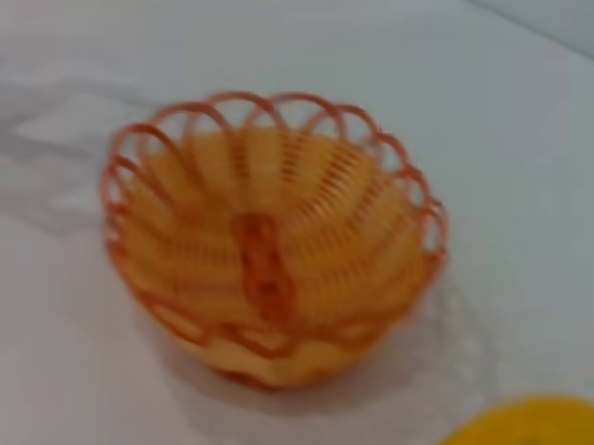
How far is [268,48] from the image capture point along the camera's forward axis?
23.62 inches

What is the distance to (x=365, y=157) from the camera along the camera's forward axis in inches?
13.83

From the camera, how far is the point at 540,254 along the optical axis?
14.32 inches

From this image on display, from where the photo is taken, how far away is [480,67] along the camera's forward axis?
0.578 meters

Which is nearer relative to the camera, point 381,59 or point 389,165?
point 389,165

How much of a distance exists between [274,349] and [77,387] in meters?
0.083

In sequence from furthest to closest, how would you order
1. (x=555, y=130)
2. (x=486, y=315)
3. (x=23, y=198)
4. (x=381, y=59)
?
(x=381, y=59), (x=555, y=130), (x=23, y=198), (x=486, y=315)

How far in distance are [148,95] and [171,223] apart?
19.8 centimetres

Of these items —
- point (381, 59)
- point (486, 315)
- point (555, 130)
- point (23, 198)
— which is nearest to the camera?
point (486, 315)

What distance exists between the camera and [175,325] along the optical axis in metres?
0.257

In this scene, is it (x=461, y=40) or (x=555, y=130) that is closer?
(x=555, y=130)

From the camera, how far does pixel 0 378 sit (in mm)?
286

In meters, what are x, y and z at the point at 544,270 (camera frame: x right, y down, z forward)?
(0.110, 0.021, 0.353)

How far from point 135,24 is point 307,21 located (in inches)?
5.45

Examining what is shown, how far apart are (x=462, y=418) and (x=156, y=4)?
0.513 metres

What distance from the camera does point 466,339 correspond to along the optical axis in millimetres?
311

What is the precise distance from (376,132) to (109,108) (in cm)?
16.6

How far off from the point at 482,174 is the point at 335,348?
21.6 cm

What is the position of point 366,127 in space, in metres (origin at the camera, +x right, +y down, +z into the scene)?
(0.042, -0.058, 0.479)

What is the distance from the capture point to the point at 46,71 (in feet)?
1.779

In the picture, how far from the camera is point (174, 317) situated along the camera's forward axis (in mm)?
257

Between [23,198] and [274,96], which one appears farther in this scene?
[274,96]

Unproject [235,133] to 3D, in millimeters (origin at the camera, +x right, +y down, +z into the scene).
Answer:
(-29, -42, 374)
